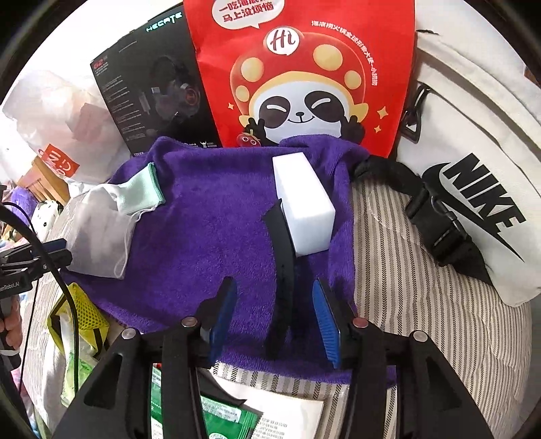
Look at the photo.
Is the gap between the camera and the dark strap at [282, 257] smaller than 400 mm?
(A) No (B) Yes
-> B
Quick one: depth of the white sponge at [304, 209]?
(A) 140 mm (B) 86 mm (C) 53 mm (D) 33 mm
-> A
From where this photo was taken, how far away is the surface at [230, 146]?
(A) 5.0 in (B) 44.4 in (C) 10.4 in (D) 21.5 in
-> C
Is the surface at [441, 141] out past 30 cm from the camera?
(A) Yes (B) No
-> B
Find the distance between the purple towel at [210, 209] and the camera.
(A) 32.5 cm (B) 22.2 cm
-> B
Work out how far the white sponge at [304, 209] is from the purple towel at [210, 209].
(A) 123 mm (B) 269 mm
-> A
